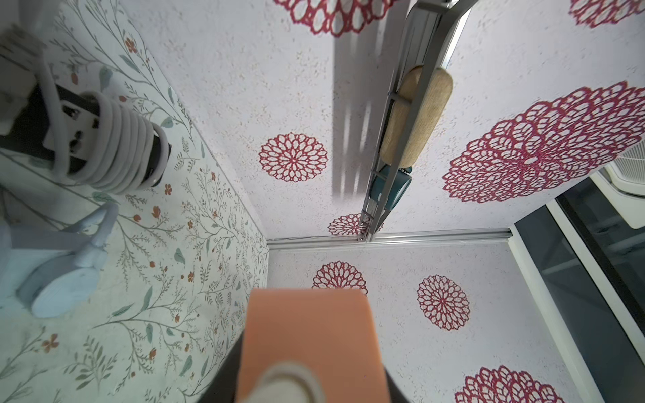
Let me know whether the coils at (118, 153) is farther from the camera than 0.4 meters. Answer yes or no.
No.
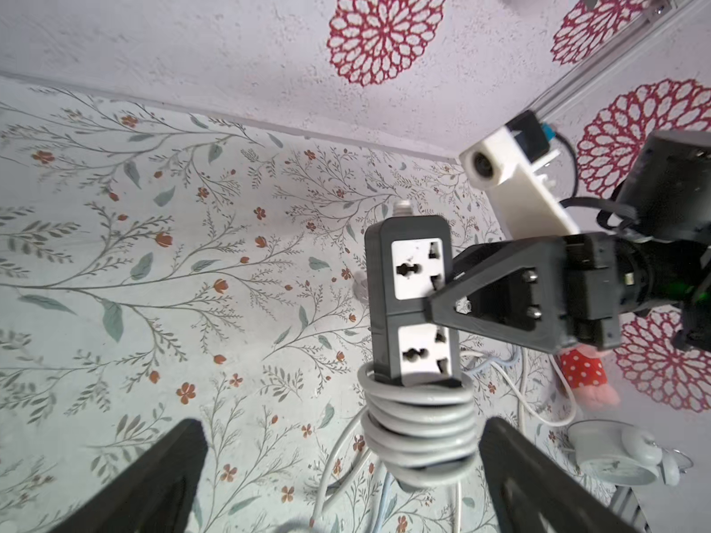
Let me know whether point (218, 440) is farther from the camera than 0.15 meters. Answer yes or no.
Yes.
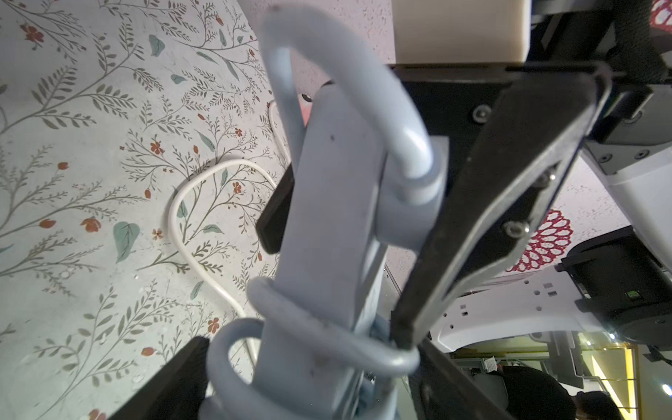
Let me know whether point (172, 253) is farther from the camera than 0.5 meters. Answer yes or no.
No.
